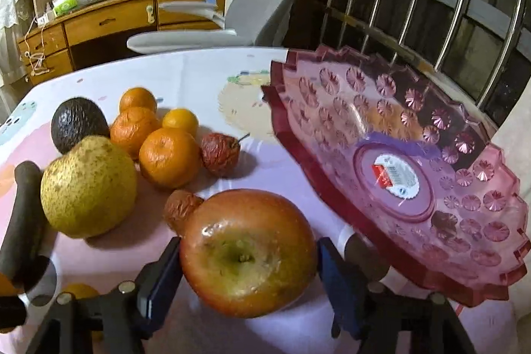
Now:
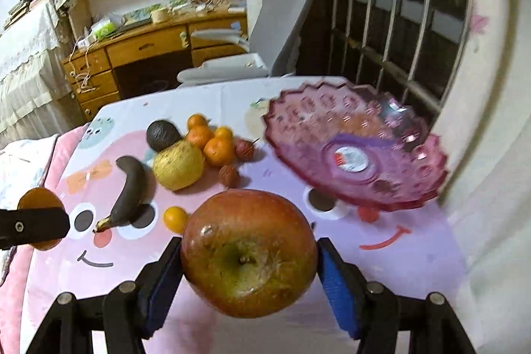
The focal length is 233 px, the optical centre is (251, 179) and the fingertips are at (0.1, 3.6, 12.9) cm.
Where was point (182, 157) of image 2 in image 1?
[83, 177]
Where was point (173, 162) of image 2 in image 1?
[66, 187]
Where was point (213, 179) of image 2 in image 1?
[156, 215]
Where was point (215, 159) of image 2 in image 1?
[160, 175]
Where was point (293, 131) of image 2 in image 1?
[311, 121]
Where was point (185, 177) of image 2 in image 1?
[94, 219]
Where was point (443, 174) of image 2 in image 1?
[522, 208]
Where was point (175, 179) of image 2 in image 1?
[72, 223]
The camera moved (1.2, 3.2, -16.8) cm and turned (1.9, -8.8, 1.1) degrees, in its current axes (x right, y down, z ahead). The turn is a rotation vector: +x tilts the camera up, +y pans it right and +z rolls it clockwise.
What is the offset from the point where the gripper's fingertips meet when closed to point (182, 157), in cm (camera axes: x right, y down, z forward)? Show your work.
Same point in image 1: (83, 177)
Lens distortion: too large to triangulate
Estimated depth ≈ 28.6 cm
Right of the camera ≈ -8.7 cm
Down from the camera ≈ -2.8 cm
From the fingertips = (right, down, depth) - fingertips = (-8.7, -2.8, 28.6) - (0.1, 3.6, 12.9) = (-8.8, -6.4, 15.7) cm
Between the fingers? no
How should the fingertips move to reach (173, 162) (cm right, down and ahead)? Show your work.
Same point in image 1: (66, 187)
Lens distortion: too large to triangulate
Estimated depth ≈ 28.2 cm
Right of the camera ≈ -9.8 cm
Down from the camera ≈ -2.2 cm
From the fingertips = (right, down, depth) - fingertips = (-9.8, -2.2, 28.2) - (0.1, 3.6, 12.9) = (-9.9, -5.8, 15.3) cm
Between the fingers? no
